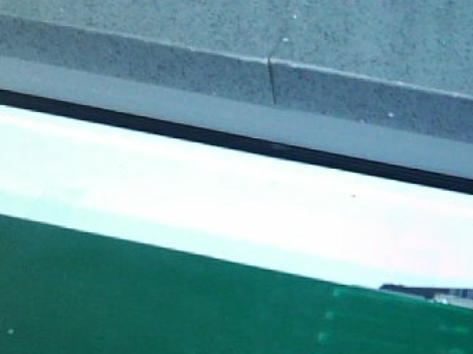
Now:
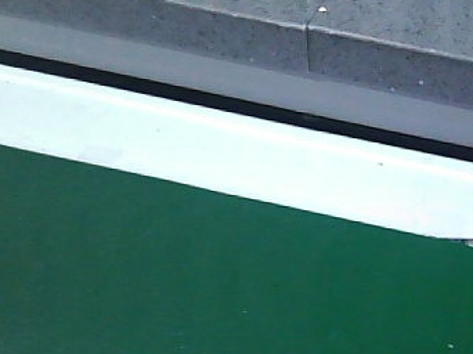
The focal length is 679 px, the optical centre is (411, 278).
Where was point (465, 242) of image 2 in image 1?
[428, 295]
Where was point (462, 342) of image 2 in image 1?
out of view
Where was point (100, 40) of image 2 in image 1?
[61, 74]
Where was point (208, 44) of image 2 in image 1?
[170, 78]
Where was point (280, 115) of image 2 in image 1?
[250, 145]
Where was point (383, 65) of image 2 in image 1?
[351, 97]
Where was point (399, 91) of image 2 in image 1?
[368, 123]
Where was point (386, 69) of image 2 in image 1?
[354, 101]
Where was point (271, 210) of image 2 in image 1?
[228, 267]
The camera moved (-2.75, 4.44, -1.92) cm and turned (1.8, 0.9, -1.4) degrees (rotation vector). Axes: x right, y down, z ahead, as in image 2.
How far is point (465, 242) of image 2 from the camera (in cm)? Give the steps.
Match in image 1: (428, 295)
Lens distortion: small
Without the rotation = (428, 295) rotated by (-1.8, -0.9, 1.4) degrees = (417, 317)
Parallax in y = 317 - 242 = 75 px
Pixels from centre = 317 - 278 = 39 px
Depth = (focal length * move down - pixels from centre * move ahead) / parallax = (679 * 4.44 - 39 * (-1.92)) / 75 = (3014.76 - (-74.88)) / 75 = 3089.64 / 75 = 41.2 cm
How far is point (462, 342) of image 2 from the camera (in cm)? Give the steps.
Match in image 1: out of view, so can't triangulate
Depth by eye ≈ 35.8 cm
